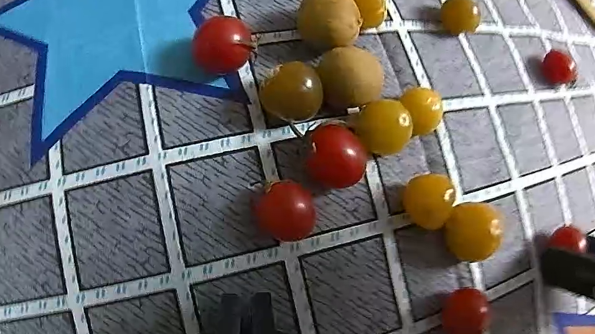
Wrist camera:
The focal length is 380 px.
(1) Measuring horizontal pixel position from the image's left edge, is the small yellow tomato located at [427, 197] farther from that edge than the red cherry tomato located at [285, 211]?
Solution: yes
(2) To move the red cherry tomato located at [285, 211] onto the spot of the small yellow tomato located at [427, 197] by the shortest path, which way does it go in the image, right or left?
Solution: right
